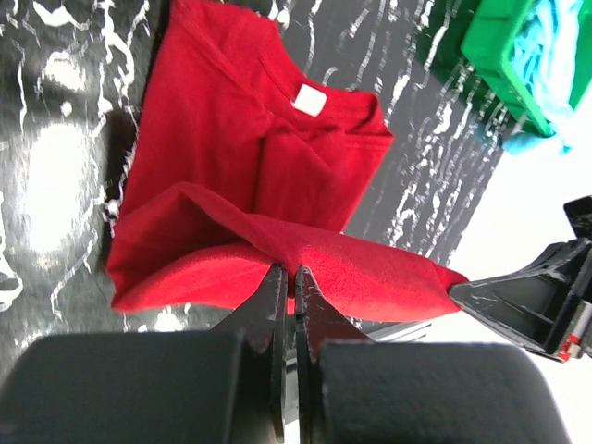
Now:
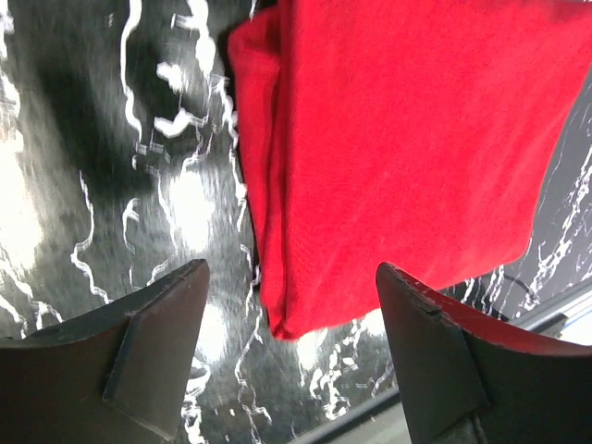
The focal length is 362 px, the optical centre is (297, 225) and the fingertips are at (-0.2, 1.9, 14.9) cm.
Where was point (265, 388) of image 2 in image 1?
[82, 327]
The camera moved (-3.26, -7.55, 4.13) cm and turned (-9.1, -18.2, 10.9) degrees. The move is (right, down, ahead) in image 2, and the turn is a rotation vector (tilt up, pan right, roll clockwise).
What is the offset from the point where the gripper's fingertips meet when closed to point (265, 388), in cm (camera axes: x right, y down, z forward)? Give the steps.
Same point in image 1: (82, 327)
Lens distortion: small
Without the rotation = (82, 327) rotated by (9.1, 18.2, -10.9) degrees = (235, 282)
Parallax in y = 282 - 388 = -106 px
Pixels from centre = 282 - 225 = 57 px
Depth = (focal length * move down - pixels from centre * move ahead) / parallax = (362 * (-7.55) - 57 * 4.13) / (-106) = (-2733.1 - 235.41) / (-106) = -2968.51 / (-106) = 28.0 cm
Right of the camera = (x - centre x) * depth / focal length = (265 - 297) * 28.0 / 362 = -2.5 cm
Down from the camera = (y - centre y) * depth / focal length = (388 - 225) * 28.0 / 362 = 12.6 cm
From the fingertips = (right, down, depth) - fingertips = (-2.5, 12.6, 28.0) - (-0.2, 1.9, 14.9) = (-2.3, 10.7, 13.1) cm
Between the fingers? no
